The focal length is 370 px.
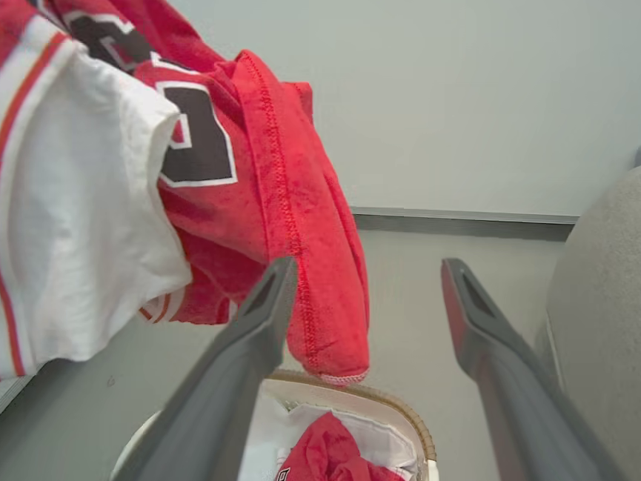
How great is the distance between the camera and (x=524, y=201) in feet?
2.16

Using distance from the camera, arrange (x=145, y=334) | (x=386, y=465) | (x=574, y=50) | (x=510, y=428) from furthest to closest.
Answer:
1. (x=145, y=334)
2. (x=574, y=50)
3. (x=386, y=465)
4. (x=510, y=428)

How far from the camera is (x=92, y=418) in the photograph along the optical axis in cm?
60.4

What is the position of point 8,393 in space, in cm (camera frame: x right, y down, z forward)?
(-46.4, 22.9, 56.9)

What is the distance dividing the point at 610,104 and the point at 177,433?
698 mm

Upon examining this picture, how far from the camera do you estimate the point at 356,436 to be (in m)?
0.42

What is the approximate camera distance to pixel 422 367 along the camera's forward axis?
1.825ft

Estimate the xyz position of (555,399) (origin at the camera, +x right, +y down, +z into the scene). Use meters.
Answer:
(0.042, 0.029, 0.062)

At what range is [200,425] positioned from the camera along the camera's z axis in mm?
64

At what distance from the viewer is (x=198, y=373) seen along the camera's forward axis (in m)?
0.07

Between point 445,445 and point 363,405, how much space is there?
0.16 m

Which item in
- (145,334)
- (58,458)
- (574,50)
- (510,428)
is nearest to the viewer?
(510,428)

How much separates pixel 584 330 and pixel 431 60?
1.461ft

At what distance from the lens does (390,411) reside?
383mm

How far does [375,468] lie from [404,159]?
51.0 centimetres

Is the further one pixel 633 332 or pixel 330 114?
pixel 330 114

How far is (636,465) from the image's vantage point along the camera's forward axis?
22.7 centimetres

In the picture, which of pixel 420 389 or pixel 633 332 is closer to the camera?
pixel 633 332

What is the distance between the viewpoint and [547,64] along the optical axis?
0.51 metres

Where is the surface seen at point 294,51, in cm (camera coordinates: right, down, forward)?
(-4.3, -31.9, 61.7)

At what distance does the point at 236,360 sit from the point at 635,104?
0.70 metres

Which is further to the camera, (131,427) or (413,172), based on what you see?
(413,172)

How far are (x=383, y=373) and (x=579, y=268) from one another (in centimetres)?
32.3
